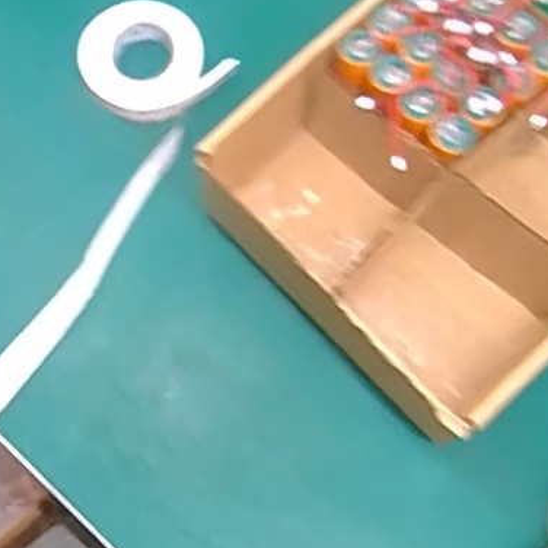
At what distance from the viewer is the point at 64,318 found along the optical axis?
464 mm

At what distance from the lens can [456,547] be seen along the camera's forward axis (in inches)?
17.72

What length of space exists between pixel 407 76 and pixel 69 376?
24.5 cm

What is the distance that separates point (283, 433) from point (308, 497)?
3.9 centimetres

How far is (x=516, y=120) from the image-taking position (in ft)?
1.455

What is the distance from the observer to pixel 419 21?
45.3 centimetres

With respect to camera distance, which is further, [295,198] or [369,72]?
[295,198]

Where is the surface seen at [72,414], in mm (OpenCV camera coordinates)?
(-114, 79, 453)

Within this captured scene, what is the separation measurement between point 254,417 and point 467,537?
0.136 m

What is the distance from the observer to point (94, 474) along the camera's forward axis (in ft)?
1.456

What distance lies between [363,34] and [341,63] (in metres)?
0.019

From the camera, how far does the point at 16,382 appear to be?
0.454 metres

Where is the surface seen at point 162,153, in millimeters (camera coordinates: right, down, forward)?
(-67, -71, 497)

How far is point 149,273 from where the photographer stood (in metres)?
0.484

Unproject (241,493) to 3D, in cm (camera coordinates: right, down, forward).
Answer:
(-1.8, 12.1, 44.4)

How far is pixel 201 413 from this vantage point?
1.515 feet

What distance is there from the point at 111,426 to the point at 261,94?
0.649 ft

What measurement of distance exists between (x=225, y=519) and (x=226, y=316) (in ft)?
0.395

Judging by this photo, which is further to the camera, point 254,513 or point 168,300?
point 168,300

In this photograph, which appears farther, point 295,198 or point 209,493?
point 295,198

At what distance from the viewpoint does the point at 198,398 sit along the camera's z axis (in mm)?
465
